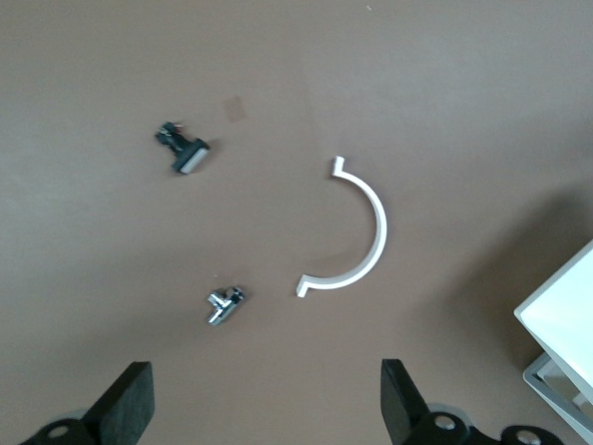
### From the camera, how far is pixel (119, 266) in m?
0.520 m

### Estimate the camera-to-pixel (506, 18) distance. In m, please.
0.504 m

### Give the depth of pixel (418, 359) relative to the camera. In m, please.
0.566 m

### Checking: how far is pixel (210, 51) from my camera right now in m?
0.488 m

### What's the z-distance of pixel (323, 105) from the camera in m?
0.506 m

